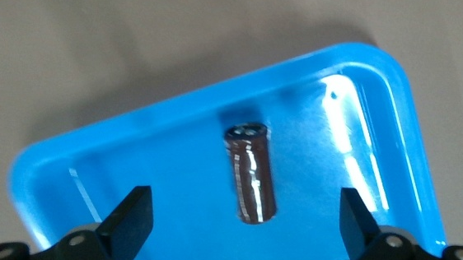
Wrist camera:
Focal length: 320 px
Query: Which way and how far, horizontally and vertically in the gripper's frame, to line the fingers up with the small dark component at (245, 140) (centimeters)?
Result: It's 0.2 centimeters left and 2.5 centimeters up.
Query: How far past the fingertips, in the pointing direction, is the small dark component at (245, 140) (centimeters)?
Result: Still 3.5 centimeters.
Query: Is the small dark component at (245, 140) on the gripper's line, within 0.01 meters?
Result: nope
